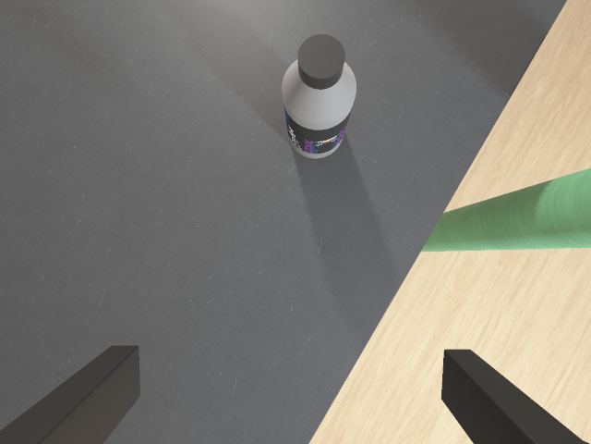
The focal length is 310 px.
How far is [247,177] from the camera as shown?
1.035 ft

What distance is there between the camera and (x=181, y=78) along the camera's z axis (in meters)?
0.329

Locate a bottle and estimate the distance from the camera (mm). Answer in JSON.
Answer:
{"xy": [318, 96], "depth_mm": 214}

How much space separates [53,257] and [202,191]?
0.539ft

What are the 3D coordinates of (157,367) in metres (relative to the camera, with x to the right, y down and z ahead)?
(-0.132, 0.140, 0.299)

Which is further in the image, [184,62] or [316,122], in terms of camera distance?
[184,62]

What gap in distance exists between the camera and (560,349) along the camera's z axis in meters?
0.971

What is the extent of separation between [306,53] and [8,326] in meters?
0.375

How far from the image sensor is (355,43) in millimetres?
327

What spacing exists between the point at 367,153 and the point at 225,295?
0.199 m

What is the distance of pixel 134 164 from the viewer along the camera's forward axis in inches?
12.64

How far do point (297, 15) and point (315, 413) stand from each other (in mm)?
401

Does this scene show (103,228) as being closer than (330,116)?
No

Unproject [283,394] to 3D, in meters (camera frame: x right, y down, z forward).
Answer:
(-0.011, 0.162, 0.293)

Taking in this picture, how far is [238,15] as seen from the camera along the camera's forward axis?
33.4cm

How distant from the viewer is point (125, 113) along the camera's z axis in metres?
0.327

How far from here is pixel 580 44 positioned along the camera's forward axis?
3.511ft

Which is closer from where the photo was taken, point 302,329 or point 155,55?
point 302,329
